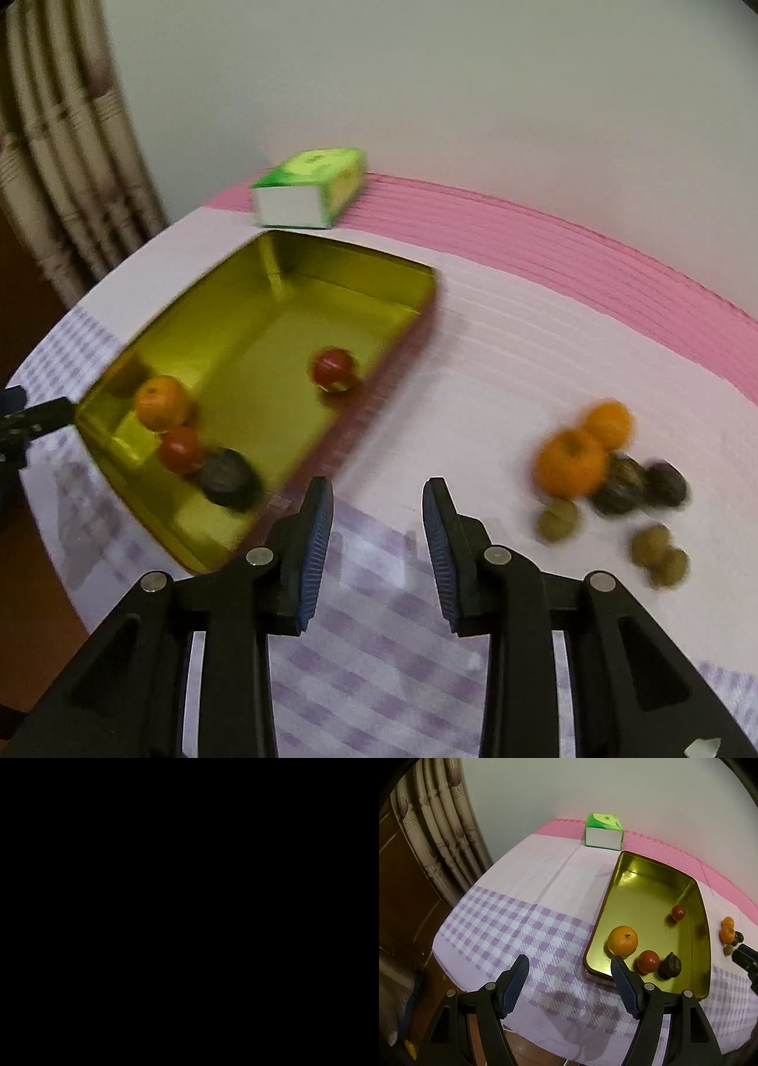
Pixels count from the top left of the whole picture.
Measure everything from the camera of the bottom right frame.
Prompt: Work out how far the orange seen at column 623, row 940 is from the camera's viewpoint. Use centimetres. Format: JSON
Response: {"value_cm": 16.6}

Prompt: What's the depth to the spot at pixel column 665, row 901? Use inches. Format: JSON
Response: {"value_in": 9.4}

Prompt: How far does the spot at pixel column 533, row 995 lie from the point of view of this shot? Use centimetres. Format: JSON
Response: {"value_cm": 16.3}

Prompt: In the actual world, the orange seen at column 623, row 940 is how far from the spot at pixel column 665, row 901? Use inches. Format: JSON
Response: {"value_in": 6.1}

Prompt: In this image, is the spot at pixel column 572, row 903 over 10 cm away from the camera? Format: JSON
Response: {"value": true}

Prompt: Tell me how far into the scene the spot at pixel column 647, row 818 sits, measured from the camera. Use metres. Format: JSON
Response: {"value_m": 0.347}

